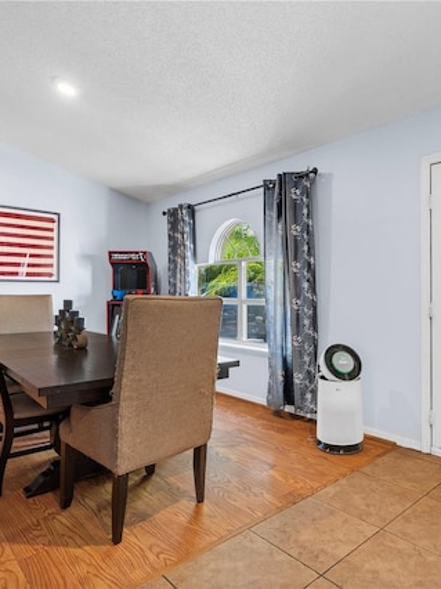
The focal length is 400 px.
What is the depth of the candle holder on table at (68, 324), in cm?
277.3
